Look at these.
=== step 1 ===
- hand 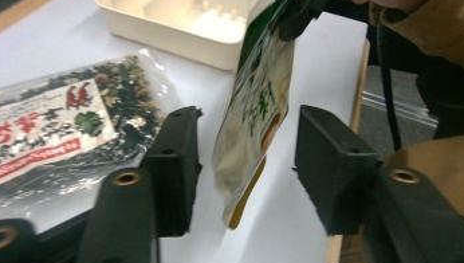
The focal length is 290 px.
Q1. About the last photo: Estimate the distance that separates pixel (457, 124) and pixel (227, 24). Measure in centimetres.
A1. 35.4cm

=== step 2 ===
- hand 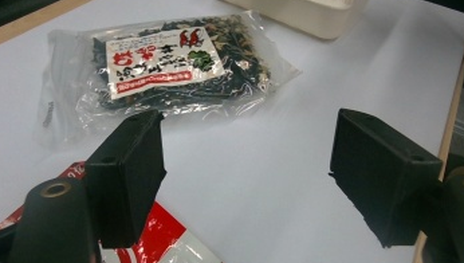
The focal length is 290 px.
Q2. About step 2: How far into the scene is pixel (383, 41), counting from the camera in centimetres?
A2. 42.1cm

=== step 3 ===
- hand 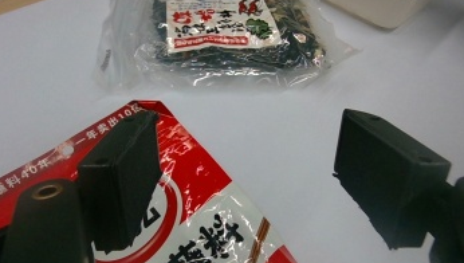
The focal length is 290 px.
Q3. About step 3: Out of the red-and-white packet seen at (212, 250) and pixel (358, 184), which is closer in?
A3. pixel (358, 184)

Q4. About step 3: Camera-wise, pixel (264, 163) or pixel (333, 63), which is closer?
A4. pixel (264, 163)

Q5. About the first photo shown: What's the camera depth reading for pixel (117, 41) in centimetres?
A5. 43.0cm

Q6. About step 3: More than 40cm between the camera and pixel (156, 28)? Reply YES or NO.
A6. NO

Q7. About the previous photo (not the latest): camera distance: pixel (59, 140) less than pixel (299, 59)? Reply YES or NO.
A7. YES

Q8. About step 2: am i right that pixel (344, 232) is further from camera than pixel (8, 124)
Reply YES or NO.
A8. NO

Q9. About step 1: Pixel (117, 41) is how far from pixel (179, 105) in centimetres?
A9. 17.2cm

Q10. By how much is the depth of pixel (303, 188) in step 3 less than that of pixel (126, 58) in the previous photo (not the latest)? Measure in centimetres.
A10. 9.1cm

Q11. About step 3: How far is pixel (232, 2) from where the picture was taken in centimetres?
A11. 36.0cm

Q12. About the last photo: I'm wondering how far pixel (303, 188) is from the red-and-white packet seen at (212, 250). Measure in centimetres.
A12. 9.0cm

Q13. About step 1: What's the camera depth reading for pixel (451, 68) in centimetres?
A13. 40.4cm

